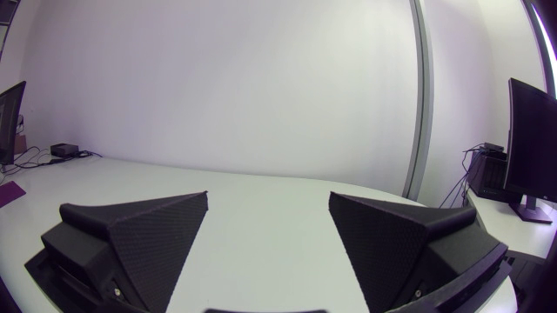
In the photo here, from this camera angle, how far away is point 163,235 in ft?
0.211

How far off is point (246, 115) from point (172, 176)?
1.230ft

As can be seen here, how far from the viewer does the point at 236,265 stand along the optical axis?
288 mm

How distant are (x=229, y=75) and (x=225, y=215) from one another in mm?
537

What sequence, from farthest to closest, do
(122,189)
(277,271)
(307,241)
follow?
(122,189) → (307,241) → (277,271)

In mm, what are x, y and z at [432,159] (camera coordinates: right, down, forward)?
(879, 72, 819)

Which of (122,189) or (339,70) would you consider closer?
(122,189)

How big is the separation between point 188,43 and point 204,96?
253 millimetres

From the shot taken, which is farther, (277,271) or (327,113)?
(327,113)

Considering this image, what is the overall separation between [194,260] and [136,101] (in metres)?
0.789

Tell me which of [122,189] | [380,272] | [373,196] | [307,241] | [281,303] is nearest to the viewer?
[380,272]

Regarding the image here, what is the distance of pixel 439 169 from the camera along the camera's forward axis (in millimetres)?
830

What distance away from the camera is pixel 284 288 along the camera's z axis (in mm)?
244

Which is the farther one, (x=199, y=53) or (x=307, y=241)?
(x=199, y=53)

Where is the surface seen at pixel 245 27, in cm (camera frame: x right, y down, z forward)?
(-10.4, -48.8, 70.3)

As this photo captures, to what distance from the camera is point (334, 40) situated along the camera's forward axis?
0.719m

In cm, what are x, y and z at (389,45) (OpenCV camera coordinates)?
(55.3, -47.2, 71.8)

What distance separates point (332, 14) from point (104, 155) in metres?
1.329

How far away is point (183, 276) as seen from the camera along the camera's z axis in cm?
23.8

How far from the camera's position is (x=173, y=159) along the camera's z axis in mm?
799

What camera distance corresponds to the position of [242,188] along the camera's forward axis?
643 millimetres

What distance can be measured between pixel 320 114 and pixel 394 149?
41.5 cm

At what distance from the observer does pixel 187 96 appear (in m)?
0.753
